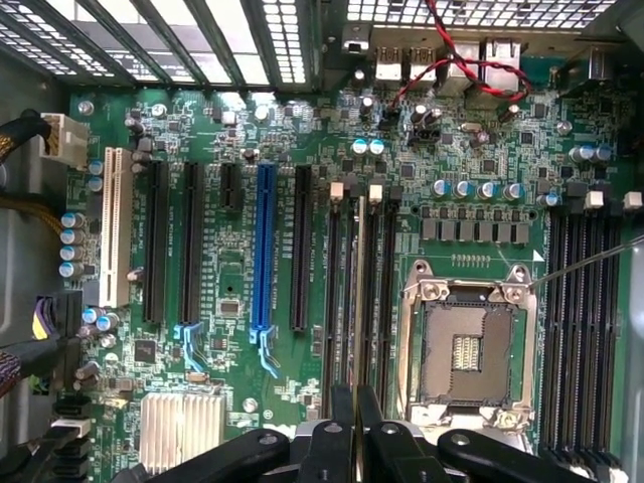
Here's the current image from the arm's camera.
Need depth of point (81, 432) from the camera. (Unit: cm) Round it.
22
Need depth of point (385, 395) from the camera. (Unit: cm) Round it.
22
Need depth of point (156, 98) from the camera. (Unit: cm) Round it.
23
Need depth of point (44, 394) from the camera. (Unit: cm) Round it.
20
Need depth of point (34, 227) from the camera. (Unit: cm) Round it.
21
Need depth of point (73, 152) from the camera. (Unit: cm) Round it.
21
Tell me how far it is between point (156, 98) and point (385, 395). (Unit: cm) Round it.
21
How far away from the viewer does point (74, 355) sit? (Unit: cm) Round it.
22
